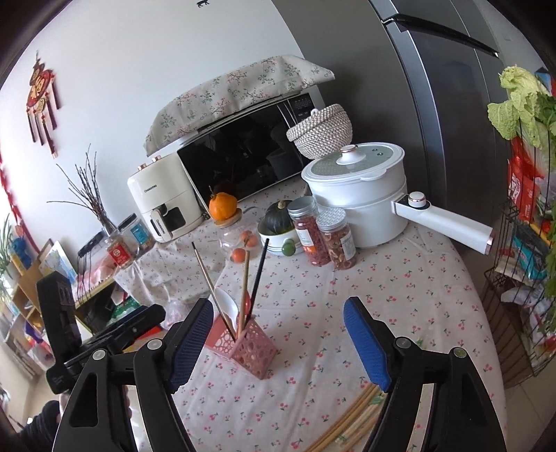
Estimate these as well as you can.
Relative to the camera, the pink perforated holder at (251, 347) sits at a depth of 29 centimetres.
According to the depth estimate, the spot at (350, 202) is 38 centimetres from the camera.
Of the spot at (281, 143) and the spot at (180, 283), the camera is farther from the spot at (180, 283).
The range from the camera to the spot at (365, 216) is 39 centimetres.
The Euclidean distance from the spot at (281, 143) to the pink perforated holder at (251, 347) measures 57 centimetres.
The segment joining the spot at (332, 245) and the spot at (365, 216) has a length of 9 centimetres.
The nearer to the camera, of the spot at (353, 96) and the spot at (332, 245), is the spot at (332, 245).
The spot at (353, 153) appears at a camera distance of 40 centimetres.
